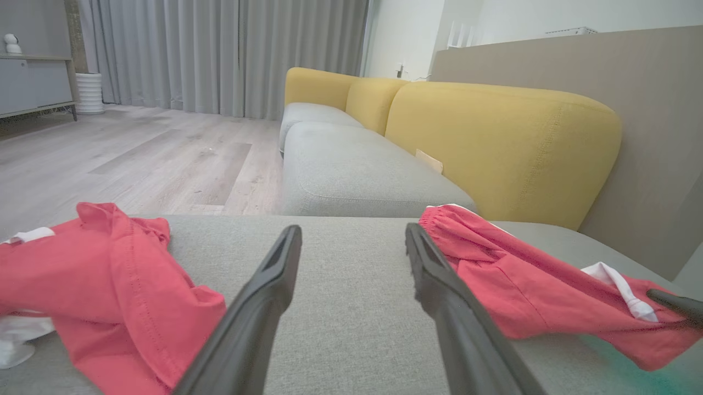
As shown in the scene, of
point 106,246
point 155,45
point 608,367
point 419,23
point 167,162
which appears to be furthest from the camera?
point 155,45

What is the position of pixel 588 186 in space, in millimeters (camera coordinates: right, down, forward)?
(681, -68, 750)

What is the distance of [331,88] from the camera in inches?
106.21

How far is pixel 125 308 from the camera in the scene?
0.652ft

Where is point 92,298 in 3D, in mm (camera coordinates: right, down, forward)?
(-199, 68, 197)

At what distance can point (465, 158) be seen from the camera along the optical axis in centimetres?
94.9

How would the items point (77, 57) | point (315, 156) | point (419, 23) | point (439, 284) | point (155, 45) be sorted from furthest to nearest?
point (155, 45) > point (77, 57) > point (419, 23) > point (315, 156) > point (439, 284)

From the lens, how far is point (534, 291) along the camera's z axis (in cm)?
26.4

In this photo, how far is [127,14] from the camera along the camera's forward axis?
2.71 meters

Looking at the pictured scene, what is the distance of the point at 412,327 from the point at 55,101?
298.2 cm

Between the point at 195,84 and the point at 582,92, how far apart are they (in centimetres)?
364.4

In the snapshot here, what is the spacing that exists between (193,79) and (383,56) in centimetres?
224.9

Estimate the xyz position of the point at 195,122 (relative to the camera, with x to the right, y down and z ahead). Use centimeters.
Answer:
(-160.6, -90.1, 273.2)

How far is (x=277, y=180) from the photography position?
160.6cm

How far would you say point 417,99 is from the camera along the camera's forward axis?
4.411 ft

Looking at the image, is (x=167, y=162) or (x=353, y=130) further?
(x=167, y=162)

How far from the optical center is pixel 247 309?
2.65 inches

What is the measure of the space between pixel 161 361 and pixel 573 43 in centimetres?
134.7

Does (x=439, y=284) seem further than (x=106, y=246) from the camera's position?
No

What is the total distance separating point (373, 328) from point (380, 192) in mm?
496

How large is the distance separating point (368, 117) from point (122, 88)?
3053 mm

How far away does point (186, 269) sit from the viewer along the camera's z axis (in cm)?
30.1
